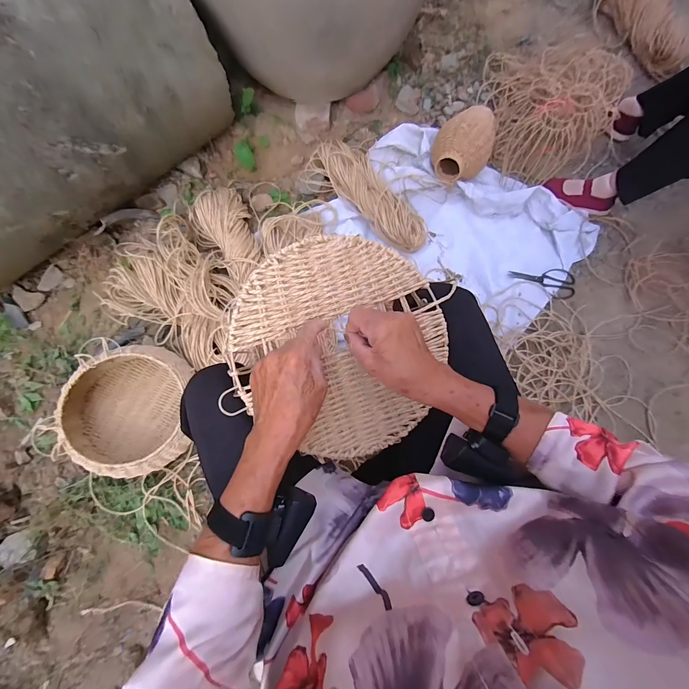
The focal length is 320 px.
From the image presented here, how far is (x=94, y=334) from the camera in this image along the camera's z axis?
94.4 centimetres

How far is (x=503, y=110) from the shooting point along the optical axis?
1.132 meters

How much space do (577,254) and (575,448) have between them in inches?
38.90

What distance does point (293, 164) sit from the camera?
3.725 ft

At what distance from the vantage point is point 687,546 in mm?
204

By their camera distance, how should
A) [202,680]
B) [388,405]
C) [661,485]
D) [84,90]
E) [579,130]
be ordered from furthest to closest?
[579,130], [84,90], [388,405], [661,485], [202,680]

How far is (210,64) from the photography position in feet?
2.783

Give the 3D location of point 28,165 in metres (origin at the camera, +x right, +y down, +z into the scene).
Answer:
(-0.710, -0.401, 0.717)

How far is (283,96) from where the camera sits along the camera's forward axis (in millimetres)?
1192

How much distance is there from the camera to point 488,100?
120.4 centimetres

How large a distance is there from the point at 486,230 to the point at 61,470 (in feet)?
4.589

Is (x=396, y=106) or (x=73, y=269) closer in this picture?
(x=73, y=269)

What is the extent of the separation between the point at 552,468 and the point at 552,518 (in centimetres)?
7.2

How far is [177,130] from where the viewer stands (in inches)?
35.74

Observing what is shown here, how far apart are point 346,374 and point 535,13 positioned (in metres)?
1.971

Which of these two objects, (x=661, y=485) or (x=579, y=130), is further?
(x=579, y=130)

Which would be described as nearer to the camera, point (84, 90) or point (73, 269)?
point (84, 90)

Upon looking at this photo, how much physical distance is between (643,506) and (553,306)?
2.793 feet

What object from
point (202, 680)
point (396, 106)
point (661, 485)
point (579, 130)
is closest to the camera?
point (202, 680)

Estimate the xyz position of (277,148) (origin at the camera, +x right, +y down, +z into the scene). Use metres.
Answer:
(-0.239, -0.696, 1.135)

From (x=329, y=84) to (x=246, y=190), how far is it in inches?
16.95

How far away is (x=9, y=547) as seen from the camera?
75.9cm

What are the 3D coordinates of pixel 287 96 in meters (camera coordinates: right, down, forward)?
(-0.210, -0.915, 1.178)
